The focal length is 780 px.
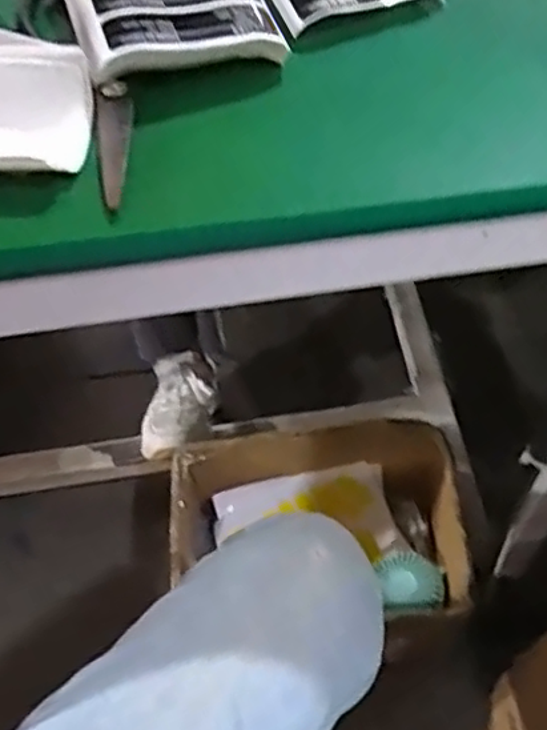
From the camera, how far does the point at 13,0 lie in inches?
17.82

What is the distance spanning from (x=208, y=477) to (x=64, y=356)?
35.1 centimetres

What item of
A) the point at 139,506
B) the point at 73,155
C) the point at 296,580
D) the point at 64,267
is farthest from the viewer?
the point at 139,506

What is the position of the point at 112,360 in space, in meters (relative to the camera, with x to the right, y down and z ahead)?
(-0.251, -0.007, 1.249)

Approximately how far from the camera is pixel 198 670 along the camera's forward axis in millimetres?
437

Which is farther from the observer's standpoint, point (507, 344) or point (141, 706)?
point (507, 344)

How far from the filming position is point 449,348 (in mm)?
1275

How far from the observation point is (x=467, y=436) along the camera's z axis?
1.237m

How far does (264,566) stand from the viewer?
47.3cm

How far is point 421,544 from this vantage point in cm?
108.3

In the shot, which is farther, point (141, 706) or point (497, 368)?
point (497, 368)

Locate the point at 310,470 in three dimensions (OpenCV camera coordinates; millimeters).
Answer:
(50, 141, 1035)

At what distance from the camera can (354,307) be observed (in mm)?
1245

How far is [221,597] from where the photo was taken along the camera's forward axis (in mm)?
463

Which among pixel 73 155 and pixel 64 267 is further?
pixel 73 155

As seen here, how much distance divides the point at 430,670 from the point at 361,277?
0.757m

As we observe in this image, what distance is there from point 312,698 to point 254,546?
9.5 centimetres

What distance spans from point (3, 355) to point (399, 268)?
3.001 ft

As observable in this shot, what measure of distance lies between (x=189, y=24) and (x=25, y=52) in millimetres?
78

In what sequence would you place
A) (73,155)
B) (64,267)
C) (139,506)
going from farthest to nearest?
(139,506)
(73,155)
(64,267)

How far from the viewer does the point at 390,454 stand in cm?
101.7

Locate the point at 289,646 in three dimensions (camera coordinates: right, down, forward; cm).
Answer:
(1.0, 16.1, 44.6)

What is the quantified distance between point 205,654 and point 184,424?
0.608 metres
